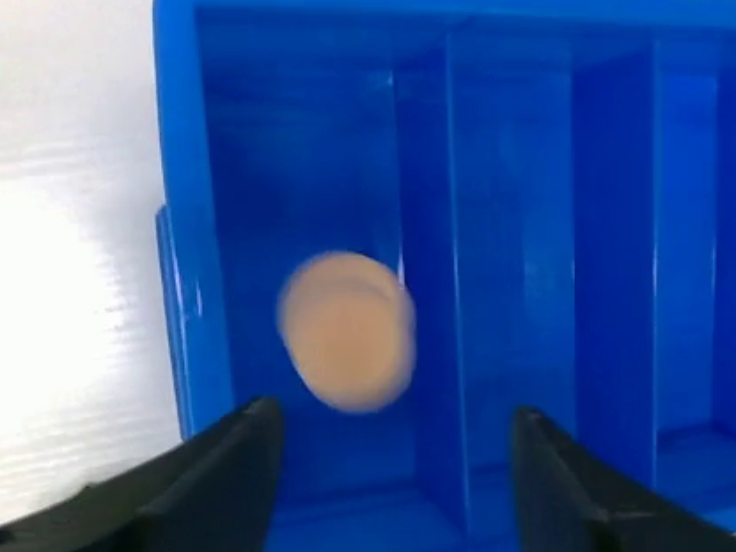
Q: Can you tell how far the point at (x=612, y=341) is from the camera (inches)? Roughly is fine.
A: 11 in.
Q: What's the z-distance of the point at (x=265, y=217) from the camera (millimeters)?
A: 278 mm.
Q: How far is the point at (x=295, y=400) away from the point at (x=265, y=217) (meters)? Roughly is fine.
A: 0.07 m.
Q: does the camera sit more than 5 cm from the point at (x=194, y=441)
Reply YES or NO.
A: YES.
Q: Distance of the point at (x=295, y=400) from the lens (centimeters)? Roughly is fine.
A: 29 cm.
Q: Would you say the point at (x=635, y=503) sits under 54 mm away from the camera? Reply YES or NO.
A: NO.
